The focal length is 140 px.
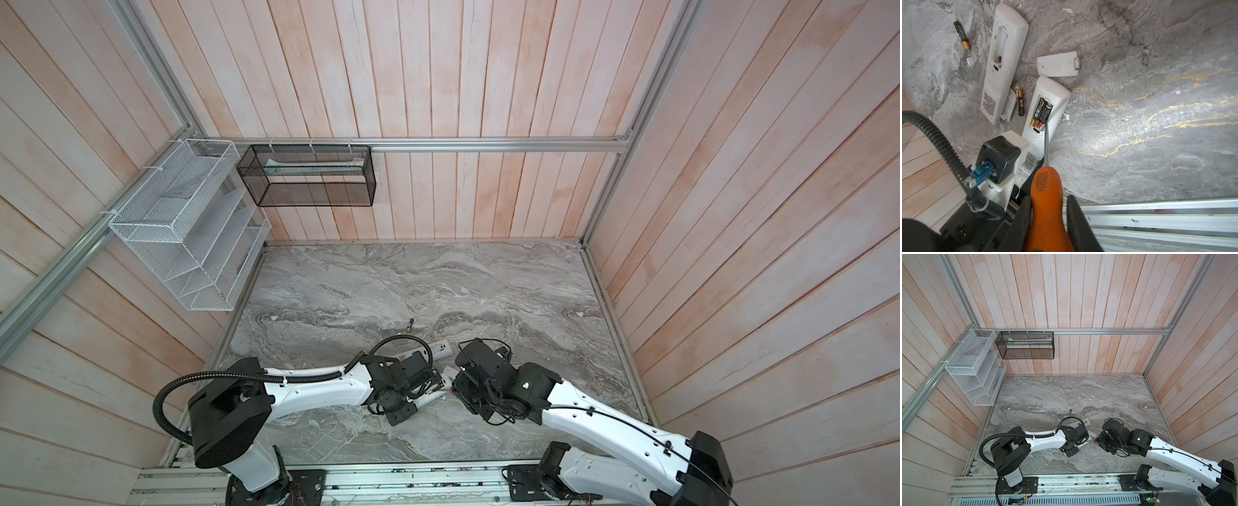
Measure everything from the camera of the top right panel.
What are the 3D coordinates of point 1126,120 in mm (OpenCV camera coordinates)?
(63, -7, 175)

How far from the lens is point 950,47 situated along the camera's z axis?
253 mm

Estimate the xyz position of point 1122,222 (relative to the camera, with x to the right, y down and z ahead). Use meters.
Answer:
(0.079, 0.141, 0.239)

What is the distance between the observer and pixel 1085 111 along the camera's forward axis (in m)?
0.19

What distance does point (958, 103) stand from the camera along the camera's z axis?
31.8cm

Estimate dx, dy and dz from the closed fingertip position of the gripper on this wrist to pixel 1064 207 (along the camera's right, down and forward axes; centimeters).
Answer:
(0.3, 10.5, 19.6)

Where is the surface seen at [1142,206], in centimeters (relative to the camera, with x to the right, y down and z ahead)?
(9.6, 10.2, 21.3)

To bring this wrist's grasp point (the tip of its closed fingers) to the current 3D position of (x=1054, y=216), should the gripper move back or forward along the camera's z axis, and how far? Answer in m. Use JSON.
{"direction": "back", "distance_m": 0.021}

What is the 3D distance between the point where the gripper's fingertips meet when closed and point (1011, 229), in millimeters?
35

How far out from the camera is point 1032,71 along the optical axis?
199mm

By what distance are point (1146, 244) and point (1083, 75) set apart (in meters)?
0.25

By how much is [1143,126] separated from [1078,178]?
0.418ft

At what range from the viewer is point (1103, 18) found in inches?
5.70

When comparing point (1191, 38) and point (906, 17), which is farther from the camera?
point (906, 17)

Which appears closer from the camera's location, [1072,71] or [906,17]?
[1072,71]

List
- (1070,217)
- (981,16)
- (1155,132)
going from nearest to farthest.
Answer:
1. (1070,217)
2. (1155,132)
3. (981,16)

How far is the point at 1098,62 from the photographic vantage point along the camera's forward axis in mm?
162

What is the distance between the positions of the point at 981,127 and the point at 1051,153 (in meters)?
0.20

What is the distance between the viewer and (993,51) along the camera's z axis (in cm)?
18.9

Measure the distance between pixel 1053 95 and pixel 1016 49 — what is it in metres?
0.08

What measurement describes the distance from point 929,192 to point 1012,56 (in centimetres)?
68.5

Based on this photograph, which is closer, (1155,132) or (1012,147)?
(1012,147)

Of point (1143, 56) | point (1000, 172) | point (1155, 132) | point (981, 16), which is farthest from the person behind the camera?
point (981, 16)

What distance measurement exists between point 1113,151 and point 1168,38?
12.2cm

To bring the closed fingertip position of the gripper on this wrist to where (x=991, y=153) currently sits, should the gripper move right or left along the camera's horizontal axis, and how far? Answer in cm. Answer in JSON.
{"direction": "left", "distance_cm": 5.4}

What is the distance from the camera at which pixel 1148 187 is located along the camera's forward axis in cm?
19.7

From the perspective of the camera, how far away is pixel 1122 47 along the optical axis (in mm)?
148
